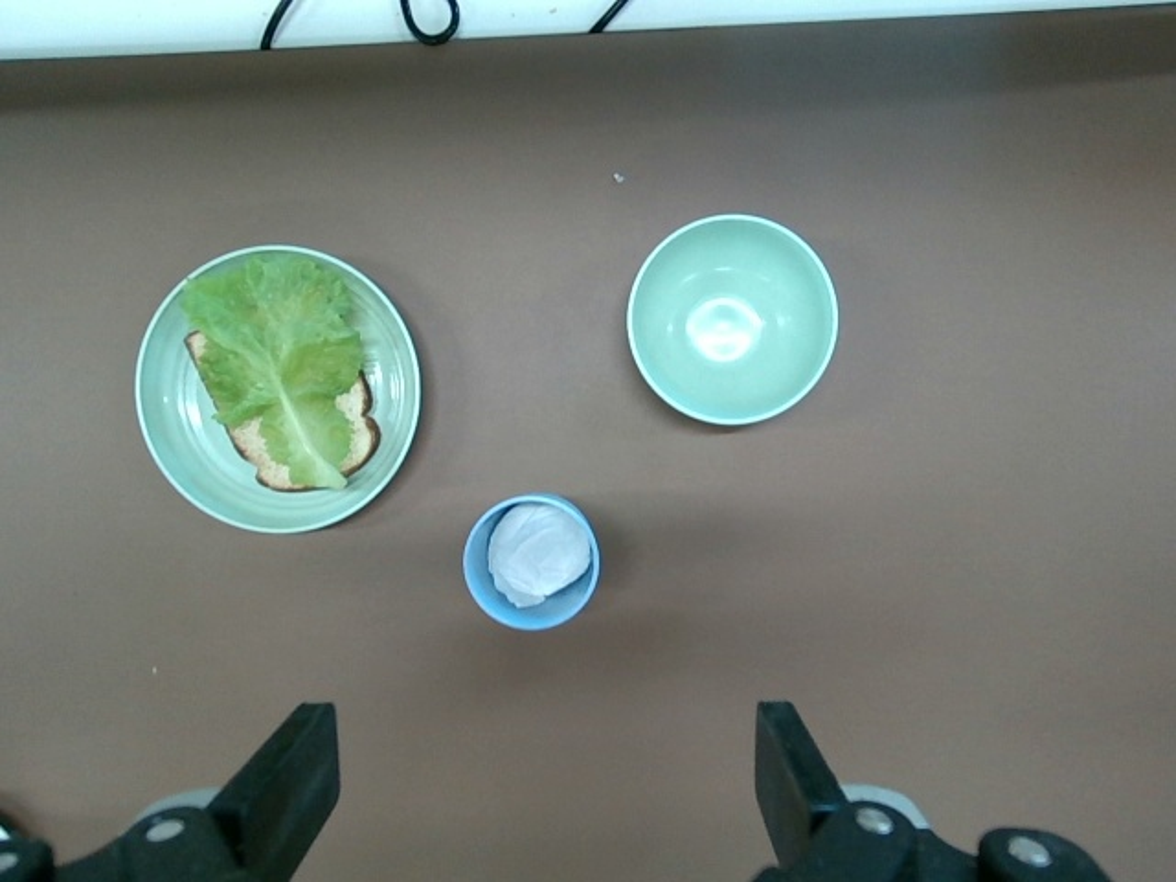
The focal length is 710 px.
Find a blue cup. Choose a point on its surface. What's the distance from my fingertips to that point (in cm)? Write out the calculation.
Where the fingertips would meet: pixel (549, 718), depth ≈ 16.4 cm
Blue cup: pixel (548, 614), depth ≈ 43.8 cm
Ahead = object depth - fingertip depth = 43.8 - 16.4 = 27.4 cm
Right of the fingertips ≈ -1.8 cm
Down from the fingertips ≈ 3.9 cm
Total distance = √(ahead² + right² + down²) = √(27.4² + (-1.8)² + 3.9²) = 27.7 cm
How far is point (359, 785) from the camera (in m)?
0.526
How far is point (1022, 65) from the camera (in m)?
0.503
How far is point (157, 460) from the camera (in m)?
0.489
